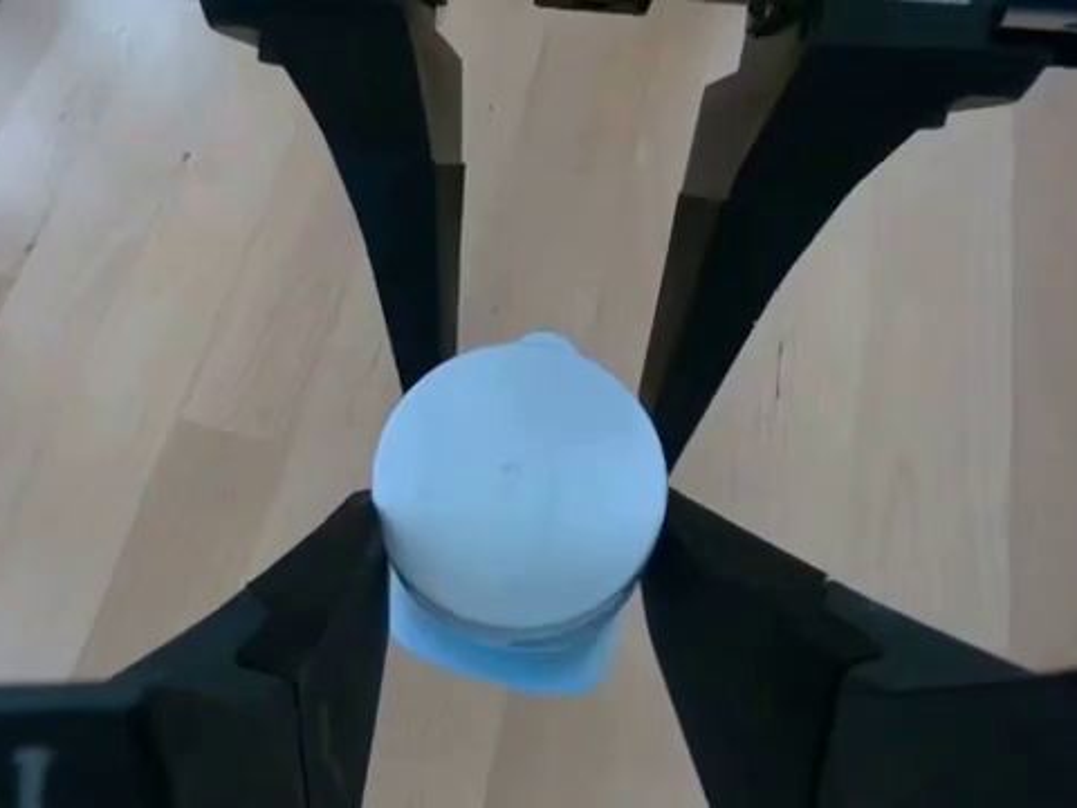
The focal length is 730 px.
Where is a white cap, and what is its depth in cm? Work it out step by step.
Pixel: (521, 467)
Endpoints: (382, 524), (661, 449)
Span in pixels = √((661 − 382)² + (524 − 449)²) = 289 px
Actual span ≈ 3.7 cm
Distance = focal length × actual span ÷ span in pixels = 730 × 3.7 ÷ 289 = 9.3 cm
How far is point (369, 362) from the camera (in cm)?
27.0
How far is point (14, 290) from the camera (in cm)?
29.9
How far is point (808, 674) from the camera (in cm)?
6.4
